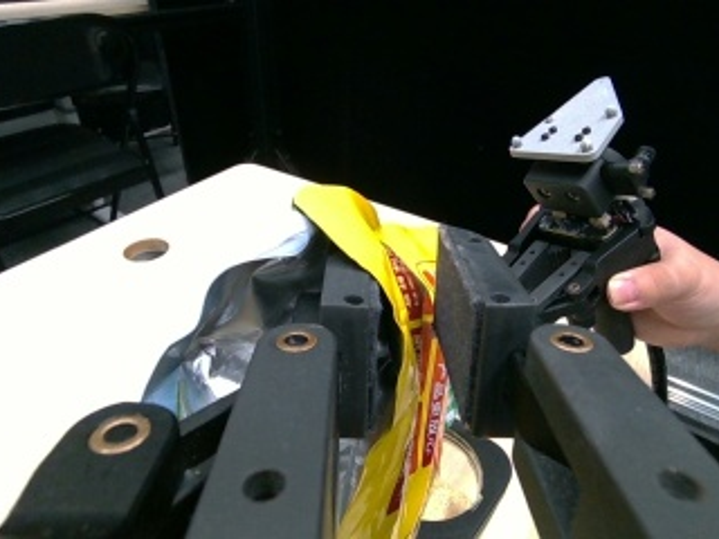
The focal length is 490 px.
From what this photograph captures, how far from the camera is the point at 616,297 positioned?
0.846ft

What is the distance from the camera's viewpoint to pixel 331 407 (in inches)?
2.43

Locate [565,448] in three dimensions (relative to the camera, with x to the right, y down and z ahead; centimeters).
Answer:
(2.6, 2.2, 6.0)

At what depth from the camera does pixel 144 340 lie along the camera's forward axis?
0.443 metres

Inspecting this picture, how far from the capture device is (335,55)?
1.247 m

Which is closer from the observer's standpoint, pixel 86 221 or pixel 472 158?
pixel 472 158

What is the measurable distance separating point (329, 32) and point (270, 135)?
38.7cm

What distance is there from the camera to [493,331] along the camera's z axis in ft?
0.263

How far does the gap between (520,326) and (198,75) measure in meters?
1.550

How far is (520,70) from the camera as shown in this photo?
982 mm

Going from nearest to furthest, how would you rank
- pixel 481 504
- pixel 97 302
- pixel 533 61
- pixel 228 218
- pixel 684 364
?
pixel 481 504, pixel 97 302, pixel 228 218, pixel 533 61, pixel 684 364

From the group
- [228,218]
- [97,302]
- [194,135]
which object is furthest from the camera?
[194,135]

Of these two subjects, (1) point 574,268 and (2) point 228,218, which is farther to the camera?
(2) point 228,218

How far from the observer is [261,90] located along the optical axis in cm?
142.8

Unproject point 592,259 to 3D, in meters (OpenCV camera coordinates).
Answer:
(0.122, -0.005, 0.252)

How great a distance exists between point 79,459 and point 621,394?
0.213ft

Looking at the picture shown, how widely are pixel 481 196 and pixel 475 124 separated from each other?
0.171 meters

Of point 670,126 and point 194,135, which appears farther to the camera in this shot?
point 194,135

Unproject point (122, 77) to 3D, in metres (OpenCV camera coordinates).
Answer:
(-0.561, -0.455, 1.163)

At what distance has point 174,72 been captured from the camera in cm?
140.0

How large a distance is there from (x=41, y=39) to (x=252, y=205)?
27.42 inches

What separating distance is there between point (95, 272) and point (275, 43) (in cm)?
104.8

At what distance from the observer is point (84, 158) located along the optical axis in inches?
48.74
